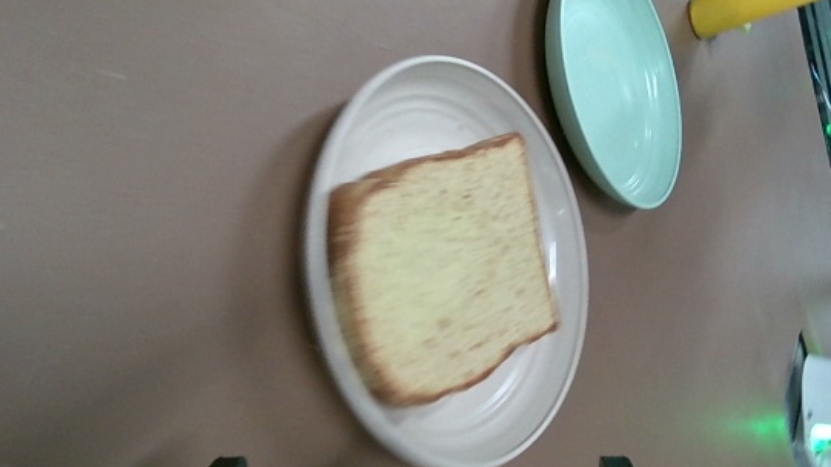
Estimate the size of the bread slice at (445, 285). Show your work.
True size ≈ 11.1 cm
Edge pixels: (414, 160), (470, 385)
Size in pixels = √((470 - 414)² + (385 - 160)²) = 232 px
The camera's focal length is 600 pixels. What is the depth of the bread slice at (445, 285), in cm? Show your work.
Distance from the camera = focal length × true size / size in pixels = 600 × 11.1 / 232 = 28.7 cm
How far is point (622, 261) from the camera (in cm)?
47.3
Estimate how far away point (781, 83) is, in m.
1.03
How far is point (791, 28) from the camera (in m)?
1.17
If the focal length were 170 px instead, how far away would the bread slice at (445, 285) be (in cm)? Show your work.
Distance from the camera = focal length × true size / size in pixels = 170 × 11.1 / 232 = 8.1 cm
